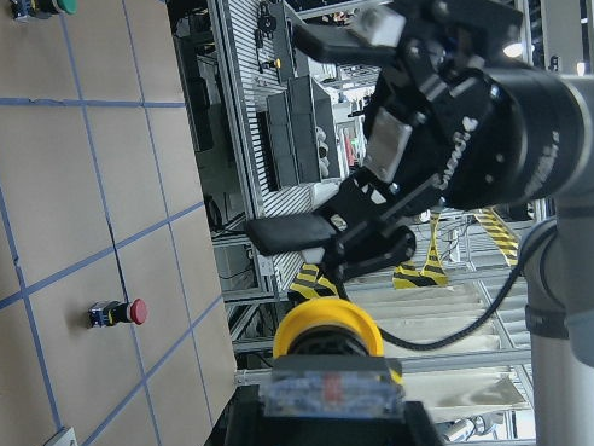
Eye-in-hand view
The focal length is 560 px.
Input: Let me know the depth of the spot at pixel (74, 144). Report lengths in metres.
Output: 0.859 metres
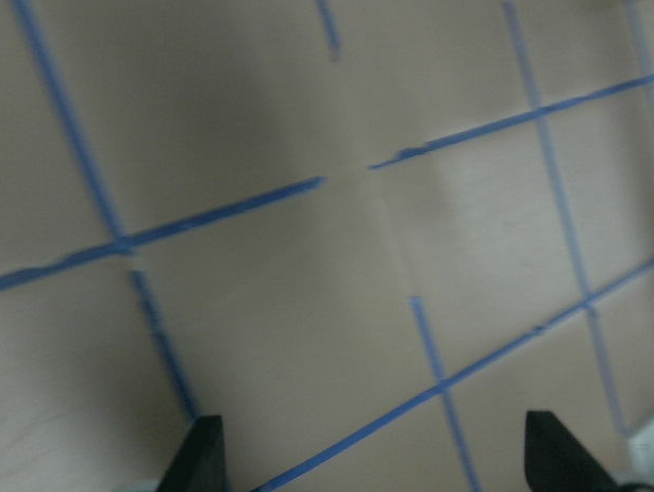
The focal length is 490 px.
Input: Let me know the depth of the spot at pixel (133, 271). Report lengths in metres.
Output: 0.424 metres
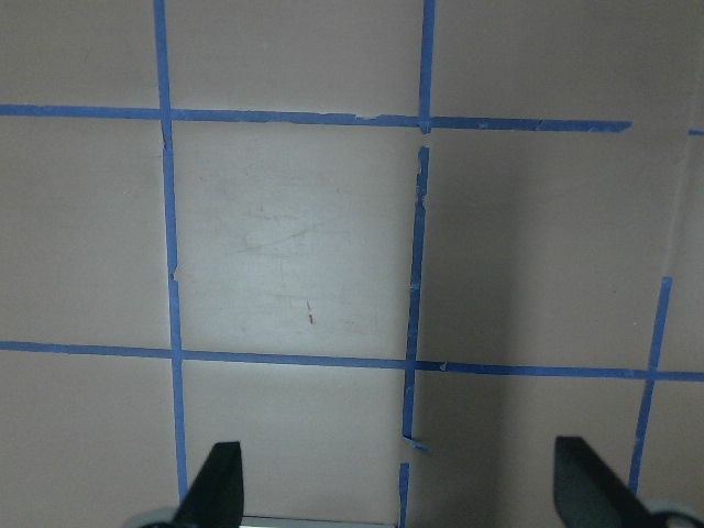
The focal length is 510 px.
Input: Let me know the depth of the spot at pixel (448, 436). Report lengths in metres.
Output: 0.537 metres
